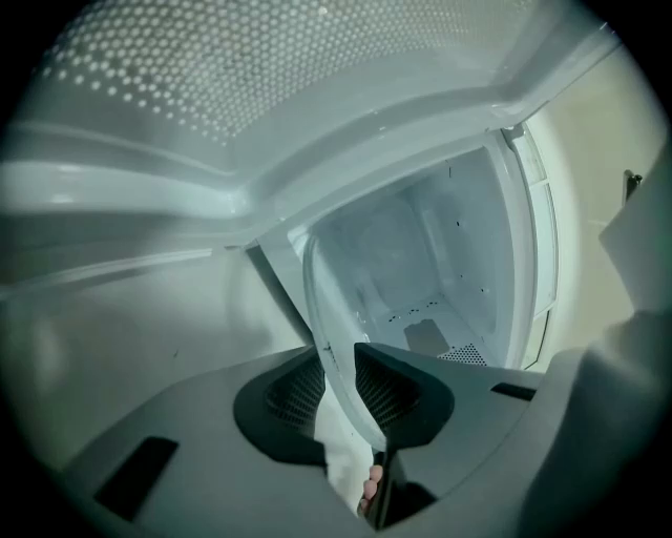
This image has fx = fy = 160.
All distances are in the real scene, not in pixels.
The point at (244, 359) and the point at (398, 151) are 0.18 m apart.
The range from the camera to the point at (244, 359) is 0.09 m.
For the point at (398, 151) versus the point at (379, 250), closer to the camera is the point at (398, 151).
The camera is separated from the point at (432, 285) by 0.37 m.
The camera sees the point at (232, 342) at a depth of 0.09 m.
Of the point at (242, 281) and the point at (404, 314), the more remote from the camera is the point at (404, 314).
